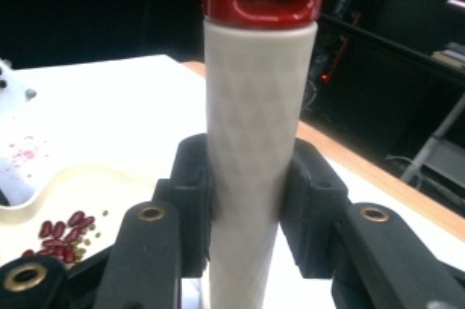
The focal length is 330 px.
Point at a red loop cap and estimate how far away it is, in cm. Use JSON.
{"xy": [283, 11], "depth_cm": 6.7}
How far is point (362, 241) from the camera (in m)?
0.063
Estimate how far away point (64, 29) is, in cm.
108.2
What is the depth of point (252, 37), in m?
0.066
